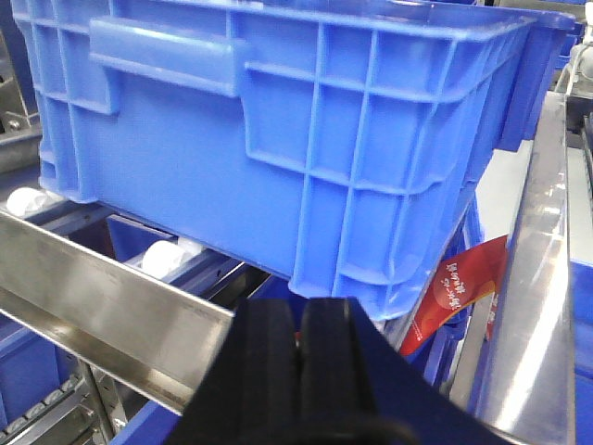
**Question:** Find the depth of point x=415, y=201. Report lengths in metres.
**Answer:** 0.250 m

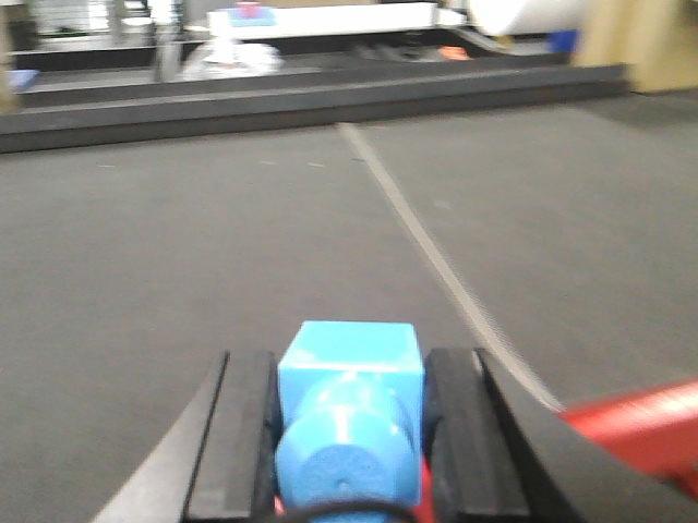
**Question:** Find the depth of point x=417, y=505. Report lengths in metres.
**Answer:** 0.095 m

